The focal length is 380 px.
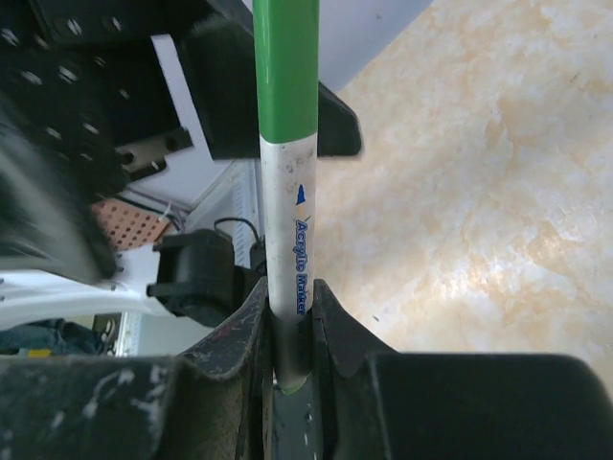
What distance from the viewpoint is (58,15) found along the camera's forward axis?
0.387ft

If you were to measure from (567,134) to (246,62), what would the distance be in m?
0.261

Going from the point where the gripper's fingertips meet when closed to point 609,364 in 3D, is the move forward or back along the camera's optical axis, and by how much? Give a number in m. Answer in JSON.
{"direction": "forward", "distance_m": 0.068}

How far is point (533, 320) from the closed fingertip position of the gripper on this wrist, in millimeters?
194

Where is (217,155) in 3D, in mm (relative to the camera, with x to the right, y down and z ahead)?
(-37, -32, 156)

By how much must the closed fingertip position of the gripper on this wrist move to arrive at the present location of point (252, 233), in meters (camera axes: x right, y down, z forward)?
(-0.076, -0.020, 0.404)

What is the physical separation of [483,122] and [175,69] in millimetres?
413

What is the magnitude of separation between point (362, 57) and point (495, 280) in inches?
14.80

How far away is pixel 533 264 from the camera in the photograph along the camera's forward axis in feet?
0.865

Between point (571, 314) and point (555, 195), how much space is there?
3.33 inches

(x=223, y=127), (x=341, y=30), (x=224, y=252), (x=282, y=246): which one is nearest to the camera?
(x=282, y=246)

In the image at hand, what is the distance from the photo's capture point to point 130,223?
30.35 inches

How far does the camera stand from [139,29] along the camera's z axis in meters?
0.136

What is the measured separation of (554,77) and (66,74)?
1.091ft

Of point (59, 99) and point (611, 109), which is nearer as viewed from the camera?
point (59, 99)

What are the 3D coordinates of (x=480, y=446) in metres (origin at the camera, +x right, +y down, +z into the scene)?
(0.014, 0.017, 0.030)

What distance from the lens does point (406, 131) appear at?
1.297ft

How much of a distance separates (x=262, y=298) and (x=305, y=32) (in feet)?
0.253

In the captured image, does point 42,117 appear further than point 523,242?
No

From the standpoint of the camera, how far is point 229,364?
0.227ft

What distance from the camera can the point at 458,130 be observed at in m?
0.346

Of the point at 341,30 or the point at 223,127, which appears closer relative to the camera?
the point at 223,127

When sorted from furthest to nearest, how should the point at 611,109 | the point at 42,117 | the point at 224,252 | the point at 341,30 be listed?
1. the point at 341,30
2. the point at 224,252
3. the point at 611,109
4. the point at 42,117

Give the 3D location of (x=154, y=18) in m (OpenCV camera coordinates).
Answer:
(-0.057, -0.080, 0.139)

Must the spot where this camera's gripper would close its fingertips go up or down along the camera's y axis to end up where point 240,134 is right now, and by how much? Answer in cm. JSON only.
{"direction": "up", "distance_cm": 5.7}

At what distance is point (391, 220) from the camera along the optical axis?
374 mm

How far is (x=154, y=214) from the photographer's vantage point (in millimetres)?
737
